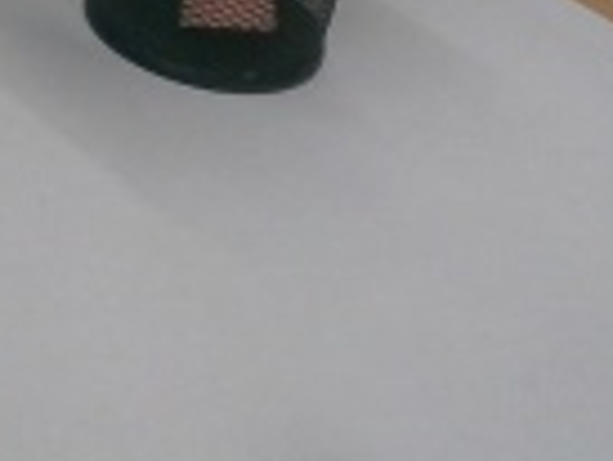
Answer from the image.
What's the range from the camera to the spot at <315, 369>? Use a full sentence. The distance between the lens and the spot at <315, 369> is 225 mm.
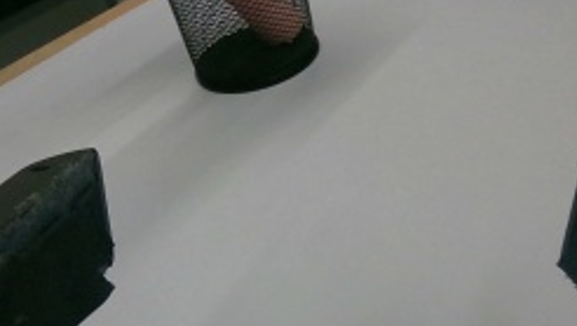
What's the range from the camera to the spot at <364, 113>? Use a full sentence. The distance between the lens and the spot at <364, 113> is 265 mm.
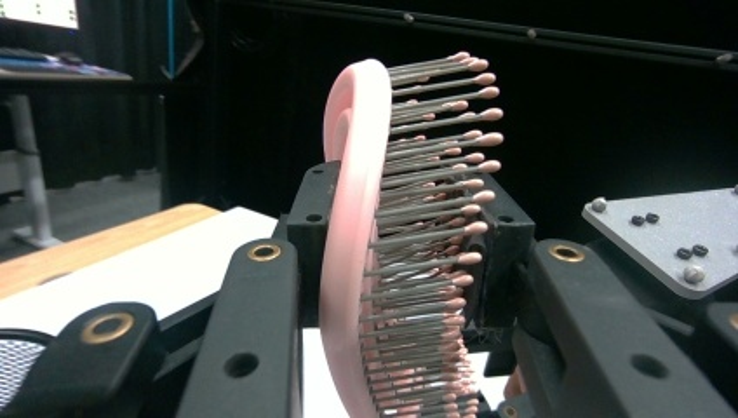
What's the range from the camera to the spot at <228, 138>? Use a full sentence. The distance between the lens and the spot at <228, 138> is 1442 mm.
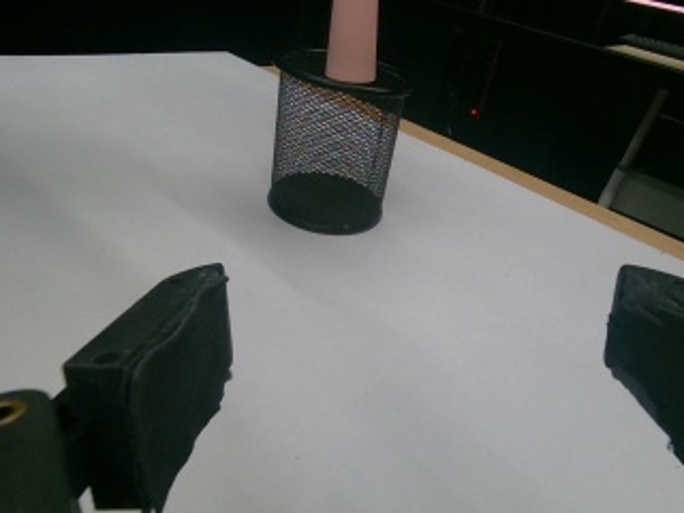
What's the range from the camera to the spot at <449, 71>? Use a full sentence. The distance between the lens and the spot at <449, 71> is 1735 mm.
